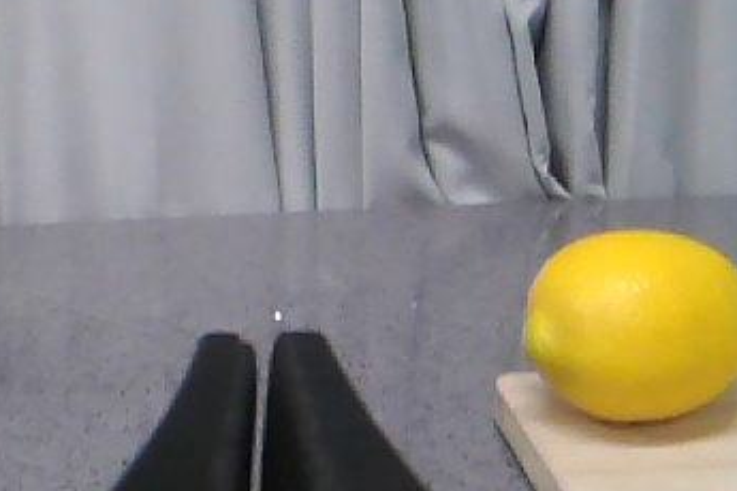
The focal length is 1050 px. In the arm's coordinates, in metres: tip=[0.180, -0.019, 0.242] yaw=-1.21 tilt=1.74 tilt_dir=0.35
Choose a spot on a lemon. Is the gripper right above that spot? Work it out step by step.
Lemon: at (639, 317)
Spot straight below the gripper: below the picture
Offset right in the picture ≈ 0.125 m
Offset up in the picture ≈ 0.218 m
Picture right, in the arm's axes = (cos(yaw), sin(yaw)) = (cos(-1.21), sin(-1.21)) = (0.353, -0.936)
Picture up, in the arm's axes = (-sin(yaw), cos(yaw)) = (0.936, 0.353)
Move = offset right · picture right + offset up · picture up = 0.125 · (0.353, -0.936) + 0.218 · (0.936, 0.353) = (0.248, -0.040) m
Goal = tip + move = (0.180, -0.019) + (0.248, -0.040) = (0.428, -0.059) m
Distance to move = √(0.248² + (-0.040)²) = 0.251 m
Lined up (within 0.02 m)? 0.251 ≥ 0.02, so no
